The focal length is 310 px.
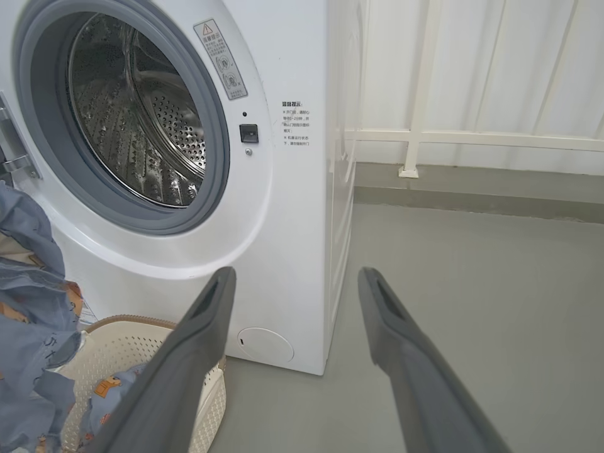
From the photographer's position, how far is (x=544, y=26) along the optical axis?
89.1 cm

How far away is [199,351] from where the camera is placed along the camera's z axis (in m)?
0.071

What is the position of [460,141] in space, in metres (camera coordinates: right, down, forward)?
(0.519, -0.280, 1.046)

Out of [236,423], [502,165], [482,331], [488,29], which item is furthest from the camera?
[502,165]

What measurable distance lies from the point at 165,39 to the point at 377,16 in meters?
0.876

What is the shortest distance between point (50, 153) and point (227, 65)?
327 millimetres

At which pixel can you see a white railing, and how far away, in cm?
[513,138], 101.0 cm

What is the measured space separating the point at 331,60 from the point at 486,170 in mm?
1128

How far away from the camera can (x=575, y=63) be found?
0.915m

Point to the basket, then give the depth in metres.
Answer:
[142,348], 0.566 metres

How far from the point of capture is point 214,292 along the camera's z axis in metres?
0.086

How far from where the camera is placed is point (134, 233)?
0.497 m

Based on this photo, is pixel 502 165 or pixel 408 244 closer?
pixel 408 244

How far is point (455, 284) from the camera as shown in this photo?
782 millimetres

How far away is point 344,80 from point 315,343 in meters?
0.389

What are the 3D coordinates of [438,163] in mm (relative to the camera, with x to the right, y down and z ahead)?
(528, -247, 1243)

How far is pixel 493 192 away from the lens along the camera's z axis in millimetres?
1054

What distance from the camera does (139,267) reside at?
52.3cm

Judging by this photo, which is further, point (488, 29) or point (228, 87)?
point (488, 29)
